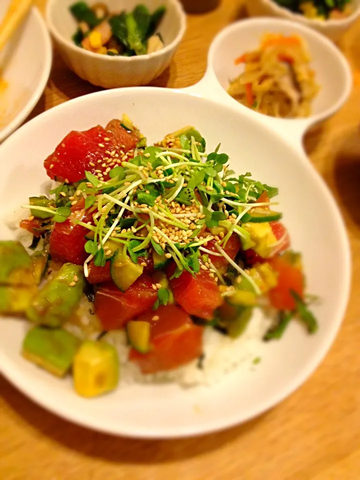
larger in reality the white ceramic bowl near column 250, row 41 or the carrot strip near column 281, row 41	white ceramic bowl
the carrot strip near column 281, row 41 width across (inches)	0.2
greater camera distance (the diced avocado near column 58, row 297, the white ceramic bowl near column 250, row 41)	white ceramic bowl
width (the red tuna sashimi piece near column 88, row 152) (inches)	1.1
